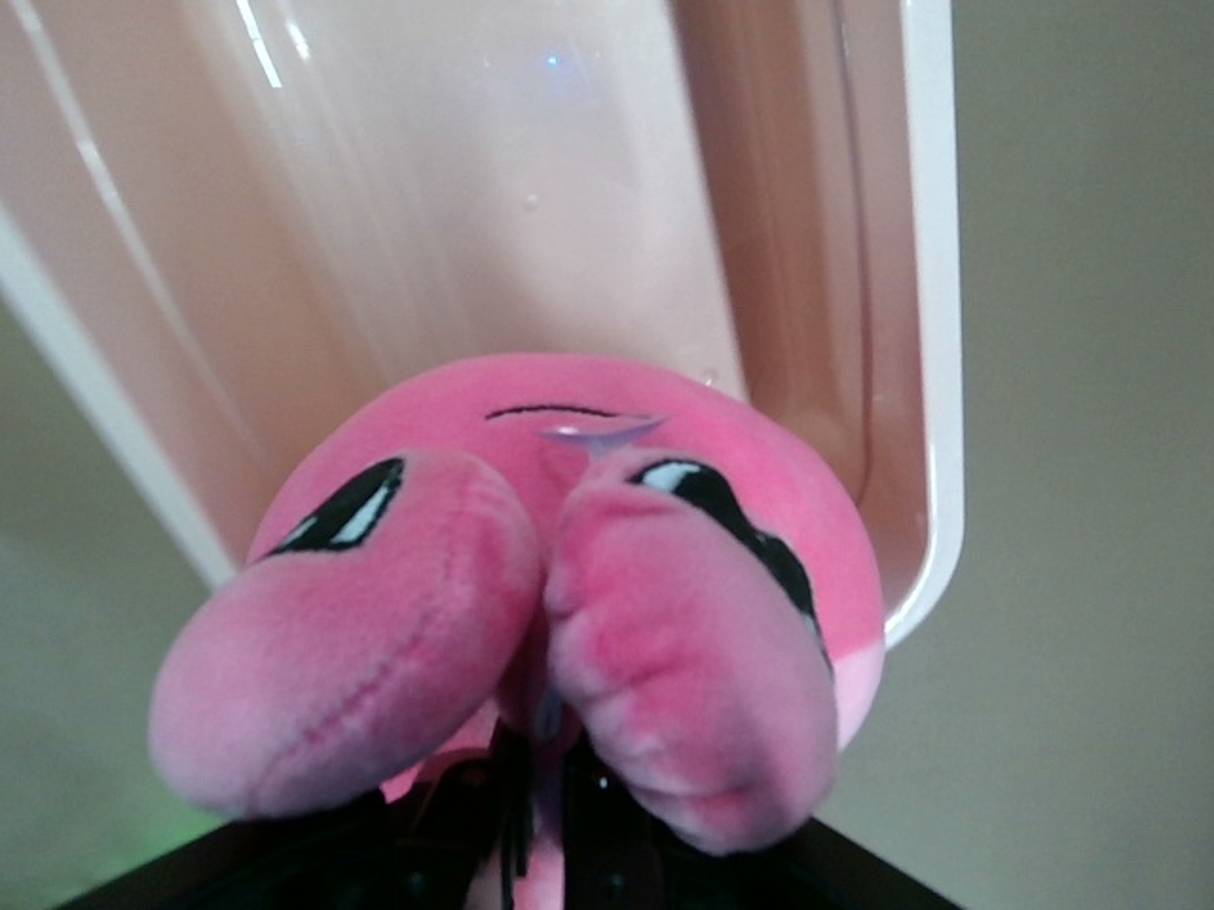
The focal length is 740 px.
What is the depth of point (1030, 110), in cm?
30.2
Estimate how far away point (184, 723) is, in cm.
8.5
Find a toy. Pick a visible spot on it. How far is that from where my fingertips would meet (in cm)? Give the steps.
Where the fingertips would meet: at (563, 725), depth: about 16.4 cm
Toy: at (524, 539), depth: about 11.1 cm
Forward = object depth - fingertip depth = 11.1 - 16.4 = -5.3 cm
Right of the fingertips: about -0.2 cm
Down from the fingertips: about -4.7 cm
Total distance = sqrt(forward^2 + right^2 + down^2) = sqrt((-5.3)^2 + (-0.2)^2 + (-4.7)^2) = 7.1 cm
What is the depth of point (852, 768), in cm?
51.1
